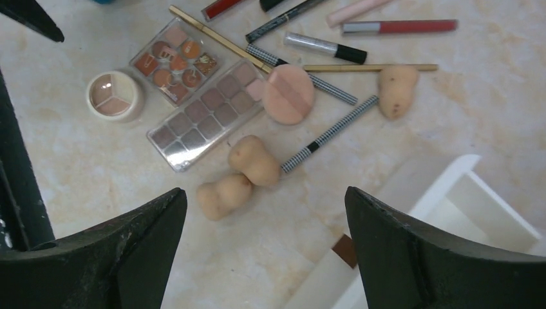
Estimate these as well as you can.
A tight bounding box around the small round compact at pixel (114, 93) must grow to also include the eyeshadow palette at pixel (222, 105). Which side edge has to be pushed outward, the right or left one? Answer: Right
If objects are stored in an array ordered by image column, with index 0 at the left, which gets index 0: the small round compact at pixel (114, 93) or the eyeshadow palette at pixel (222, 105)? Answer: The small round compact
